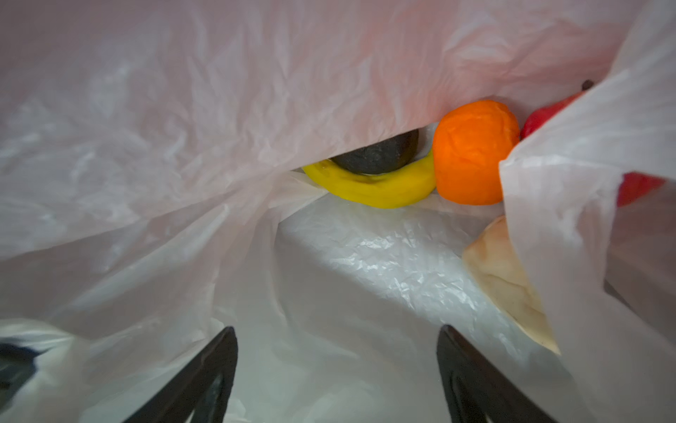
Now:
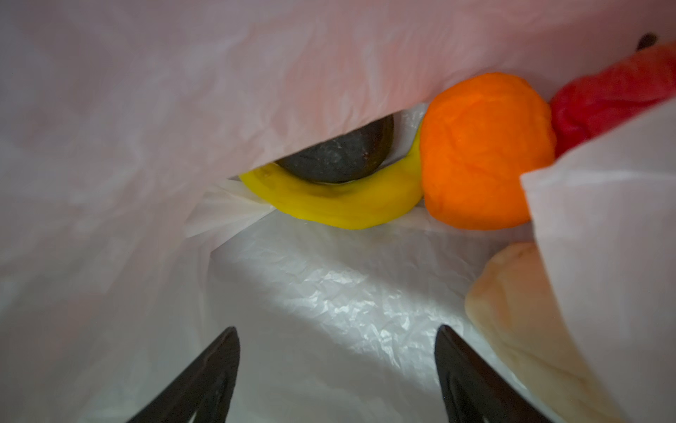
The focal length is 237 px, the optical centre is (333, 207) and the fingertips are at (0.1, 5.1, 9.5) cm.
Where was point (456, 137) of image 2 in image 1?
[454, 140]
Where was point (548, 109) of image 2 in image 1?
[515, 125]
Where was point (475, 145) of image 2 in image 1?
[465, 145]
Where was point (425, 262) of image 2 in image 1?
[437, 234]
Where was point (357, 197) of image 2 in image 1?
[389, 184]
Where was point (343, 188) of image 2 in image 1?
[379, 177]
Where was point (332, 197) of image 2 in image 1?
[371, 183]
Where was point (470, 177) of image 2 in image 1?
[462, 167]
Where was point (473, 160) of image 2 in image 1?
[463, 155]
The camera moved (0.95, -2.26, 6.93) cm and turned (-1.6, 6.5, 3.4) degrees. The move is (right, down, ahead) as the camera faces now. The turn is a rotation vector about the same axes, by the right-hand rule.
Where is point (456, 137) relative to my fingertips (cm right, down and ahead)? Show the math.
In image 1: (454, 140)
Lens distortion: small
With the camera's turn undone = (454, 140) rotated by (1.6, -6.5, -3.4) degrees = (419, 130)
Disparity in x = 419 − 456 = -37 px
Pixels from centre = 419 − 333 = 86 px
Depth = (focal length × move right − pixels from centre × move ahead) ÷ disparity = (237 × 0.95 − 86 × 6.93) ÷ (-37) = (225.15 − 595.98) ÷ (-37) = -370.83 ÷ (-37) = 10.0 cm
Right of the camera ≈ 5.2 cm
Down from the camera ≈ -2.8 cm
Offset = (right, down, depth) − fingertips = (5.2, -2.8, 10.0) − (0.1, 5.1, 9.5) = (5.1, -7.9, 0.5) cm
Between the fingers? no
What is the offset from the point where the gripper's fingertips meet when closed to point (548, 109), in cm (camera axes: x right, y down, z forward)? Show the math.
In image 1: (515, 125)
Lens distortion: small
With the camera's turn undone = (515, 125) rotated by (1.6, -6.5, -3.4) degrees = (472, 115)
Disparity in x = 472 − 548 = -76 px
Pixels from centre = 472 − 333 = 139 px
Depth = (focal length × move right − pixels from centre × move ahead) ÷ disparity = (237 × 0.95 − 139 × 6.93) ÷ (-76) = (225.15 − 963.27) ÷ (-76) = -738.12 ÷ (-76) = 9.7 cm
Right of the camera ≈ 8.8 cm
Down from the camera ≈ -3.8 cm
Offset = (right, down, depth) − fingertips = (8.8, -3.8, 9.7) − (0.1, 5.1, 9.5) = (8.7, -8.9, 0.2) cm
Between the fingers? no
